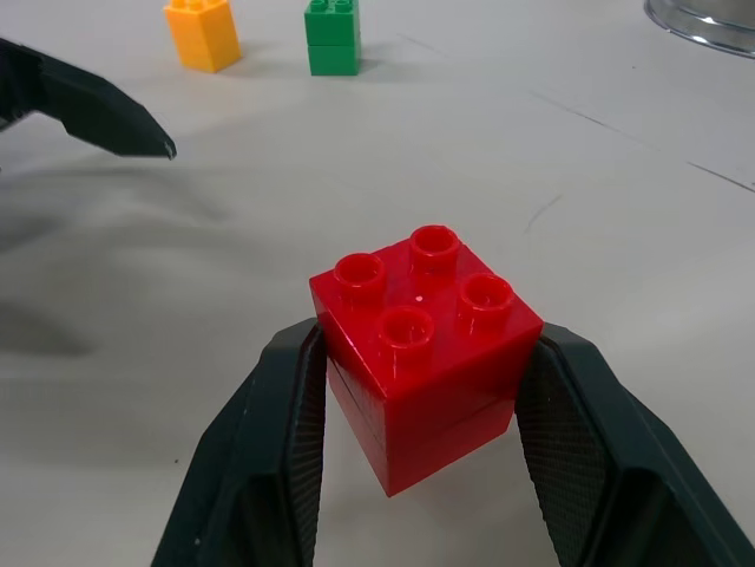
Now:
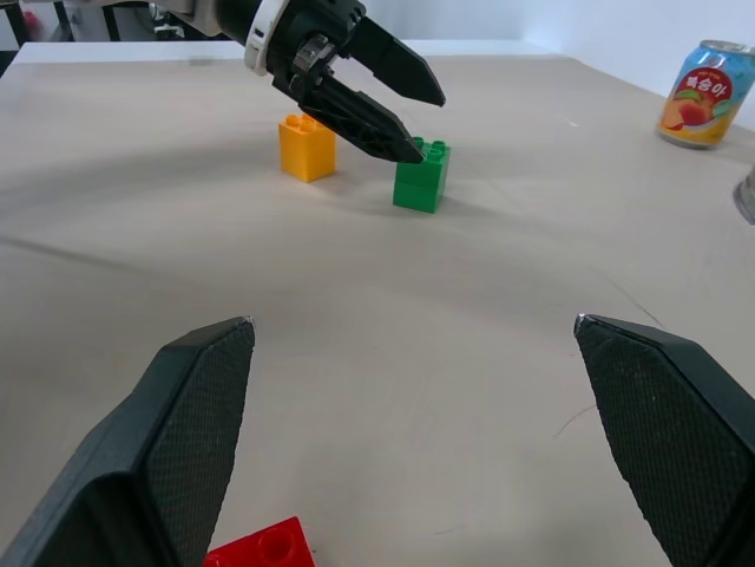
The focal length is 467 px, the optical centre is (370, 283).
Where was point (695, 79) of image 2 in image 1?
out of view
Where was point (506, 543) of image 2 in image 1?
hidden
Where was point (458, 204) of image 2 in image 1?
[379, 64]
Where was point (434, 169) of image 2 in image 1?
[346, 22]
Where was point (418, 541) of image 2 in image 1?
hidden
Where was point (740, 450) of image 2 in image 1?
on the gripper
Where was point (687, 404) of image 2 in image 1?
on the gripper
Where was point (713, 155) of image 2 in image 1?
out of view
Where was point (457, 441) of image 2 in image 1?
hidden
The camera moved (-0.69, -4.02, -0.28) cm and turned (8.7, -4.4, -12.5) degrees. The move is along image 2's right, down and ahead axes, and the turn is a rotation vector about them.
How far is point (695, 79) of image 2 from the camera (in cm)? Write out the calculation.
In image 1: out of view, so can't triangulate
Depth by eye ≈ 46.9 cm
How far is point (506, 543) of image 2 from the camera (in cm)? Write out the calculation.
In image 1: hidden, so can't triangulate
Depth by eye ≈ 15.7 cm
